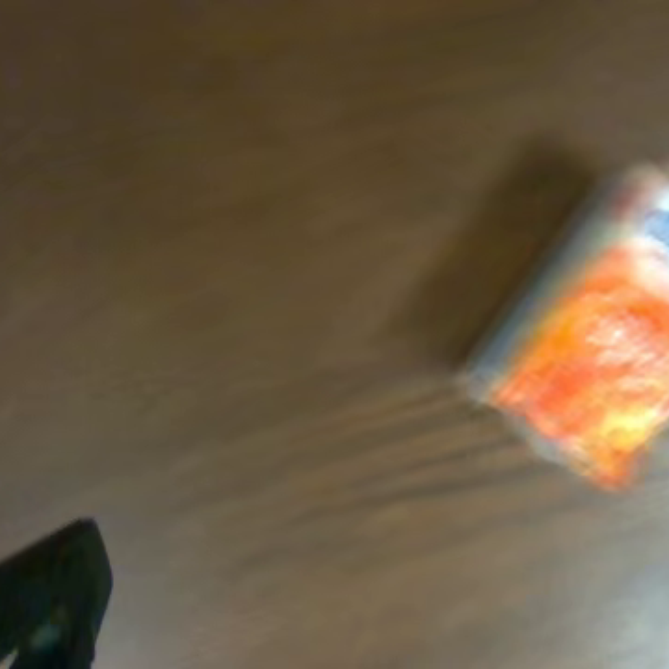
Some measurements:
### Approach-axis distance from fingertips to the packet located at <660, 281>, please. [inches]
3 inches.

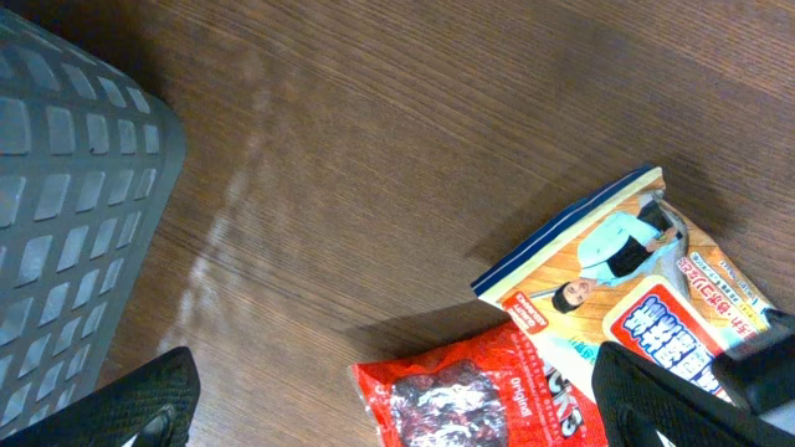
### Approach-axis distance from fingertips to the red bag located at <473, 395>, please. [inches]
5 inches.

